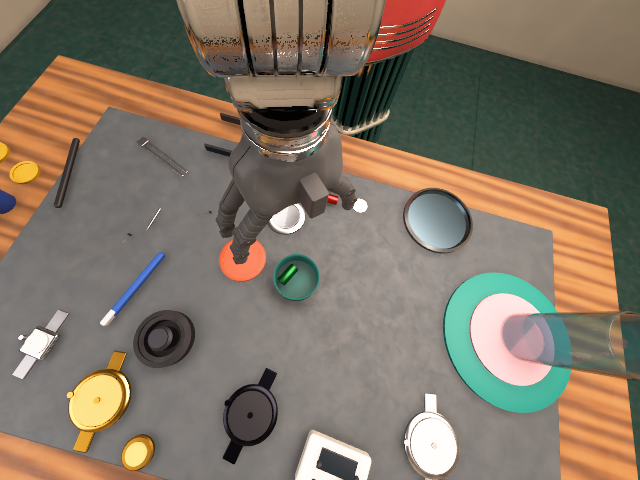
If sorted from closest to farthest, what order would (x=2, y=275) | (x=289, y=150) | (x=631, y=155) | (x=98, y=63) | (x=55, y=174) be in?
(x=289, y=150), (x=2, y=275), (x=55, y=174), (x=98, y=63), (x=631, y=155)

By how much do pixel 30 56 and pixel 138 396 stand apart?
8.151 feet

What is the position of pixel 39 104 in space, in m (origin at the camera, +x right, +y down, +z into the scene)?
(-0.864, -0.417, 0.840)

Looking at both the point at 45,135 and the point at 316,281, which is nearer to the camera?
the point at 316,281

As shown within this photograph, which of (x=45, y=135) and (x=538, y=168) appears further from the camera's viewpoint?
(x=538, y=168)

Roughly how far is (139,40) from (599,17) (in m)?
3.191

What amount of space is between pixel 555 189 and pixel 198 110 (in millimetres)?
2181

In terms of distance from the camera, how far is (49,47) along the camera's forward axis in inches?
72.55

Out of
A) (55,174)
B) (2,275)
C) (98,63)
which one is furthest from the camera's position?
(98,63)

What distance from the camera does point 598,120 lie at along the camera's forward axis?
2069 mm

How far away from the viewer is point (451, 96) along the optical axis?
6.619 feet

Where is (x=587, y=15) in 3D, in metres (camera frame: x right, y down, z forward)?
(1.834, -1.539, 1.870)

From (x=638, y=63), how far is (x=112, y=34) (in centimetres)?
385.3

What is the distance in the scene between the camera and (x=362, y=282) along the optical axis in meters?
0.730

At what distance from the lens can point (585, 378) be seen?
2.343 feet

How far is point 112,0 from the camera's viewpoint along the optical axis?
6.683 ft

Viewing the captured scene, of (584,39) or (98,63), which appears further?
(584,39)

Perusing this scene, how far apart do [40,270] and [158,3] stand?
7.858 feet

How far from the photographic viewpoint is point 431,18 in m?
0.789

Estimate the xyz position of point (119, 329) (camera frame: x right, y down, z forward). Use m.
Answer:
(-0.472, 0.211, 0.642)

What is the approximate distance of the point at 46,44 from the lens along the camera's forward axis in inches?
72.79

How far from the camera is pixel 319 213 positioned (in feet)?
0.719

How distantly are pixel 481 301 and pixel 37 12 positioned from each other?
323.1 centimetres
